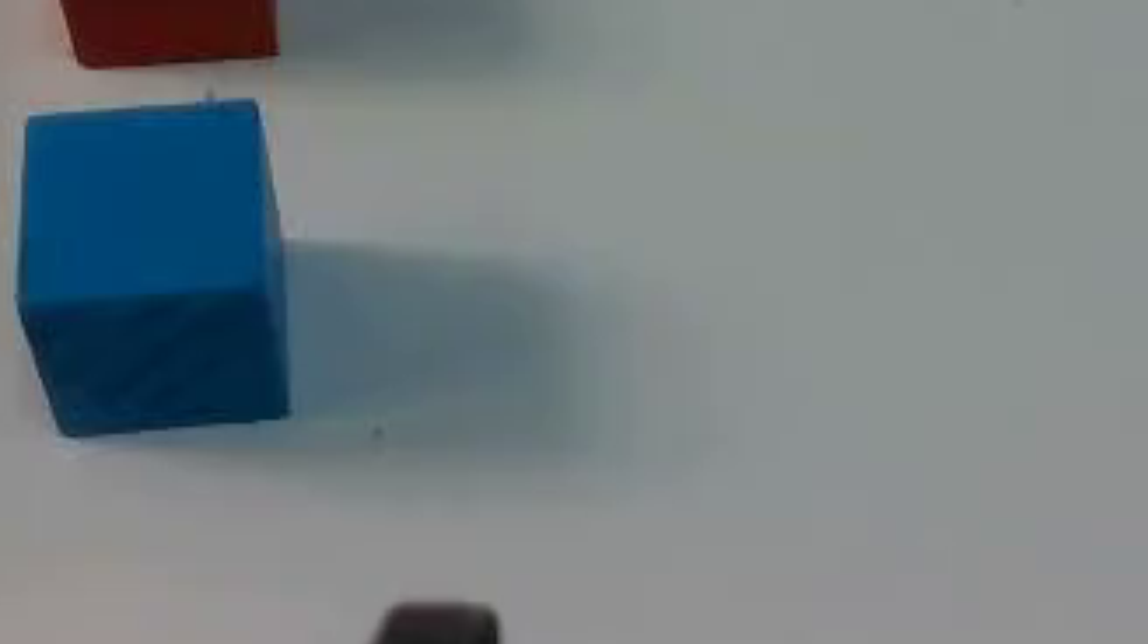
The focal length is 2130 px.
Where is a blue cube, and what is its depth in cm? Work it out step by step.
Position in the image: (148, 204)
Opposite edges: (136, 108), (161, 426)
Apparent span = √((161 − 136)² + (426 − 108)²) = 319 px
Physical span ≈ 6.7 cm
Distance = focal length × physical span ÷ apparent span = 2130 × 6.7 ÷ 319 = 44.7 cm
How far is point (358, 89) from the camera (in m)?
0.519
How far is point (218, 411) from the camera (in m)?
0.449
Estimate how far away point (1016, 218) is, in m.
0.495
